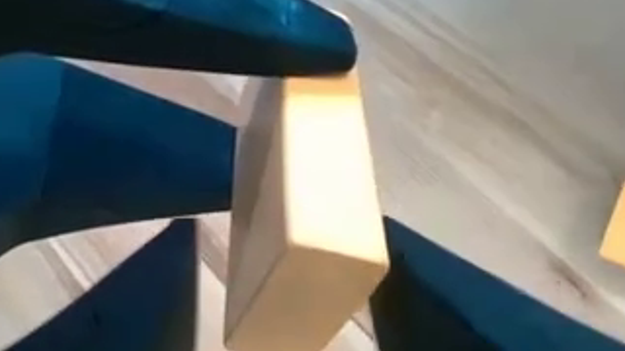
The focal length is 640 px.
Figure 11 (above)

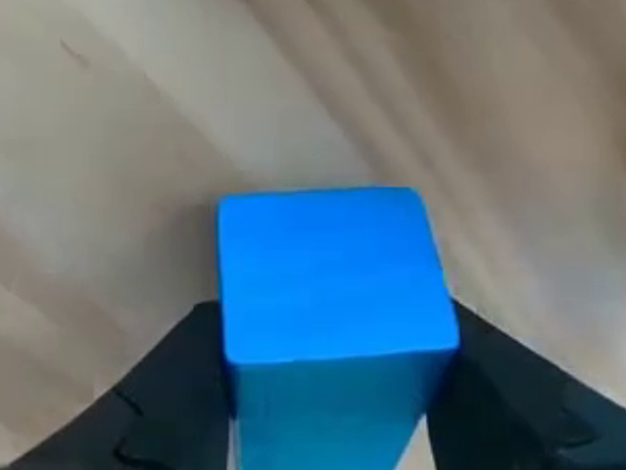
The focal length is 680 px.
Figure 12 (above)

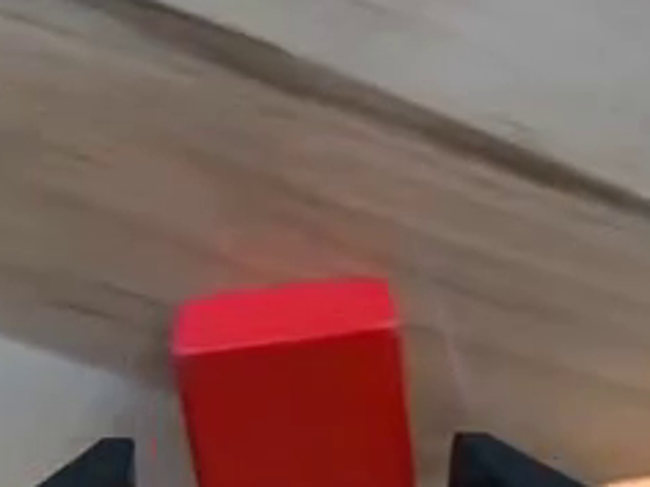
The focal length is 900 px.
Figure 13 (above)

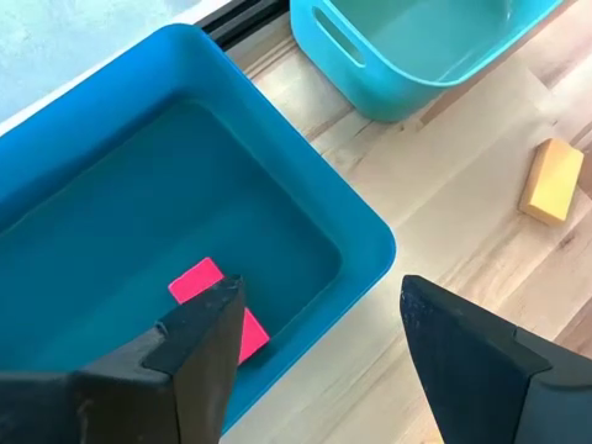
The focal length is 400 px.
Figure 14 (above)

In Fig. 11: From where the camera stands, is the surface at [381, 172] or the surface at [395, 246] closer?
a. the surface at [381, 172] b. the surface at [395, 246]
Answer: b
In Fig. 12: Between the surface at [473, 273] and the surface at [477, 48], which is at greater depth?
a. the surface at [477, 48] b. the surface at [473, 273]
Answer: b
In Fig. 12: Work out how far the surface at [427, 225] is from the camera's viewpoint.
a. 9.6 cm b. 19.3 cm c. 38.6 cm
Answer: a
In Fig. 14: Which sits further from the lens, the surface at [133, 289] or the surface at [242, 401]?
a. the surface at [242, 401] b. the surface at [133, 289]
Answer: b
